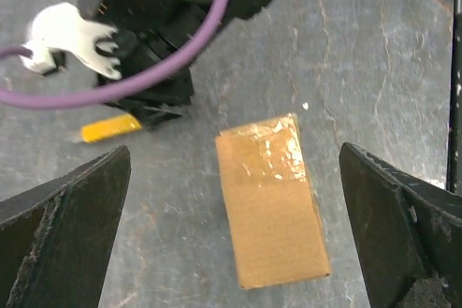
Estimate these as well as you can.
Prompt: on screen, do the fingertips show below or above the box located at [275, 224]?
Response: Above.

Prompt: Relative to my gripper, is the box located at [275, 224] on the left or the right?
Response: Right.

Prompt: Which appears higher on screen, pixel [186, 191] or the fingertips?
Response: The fingertips.

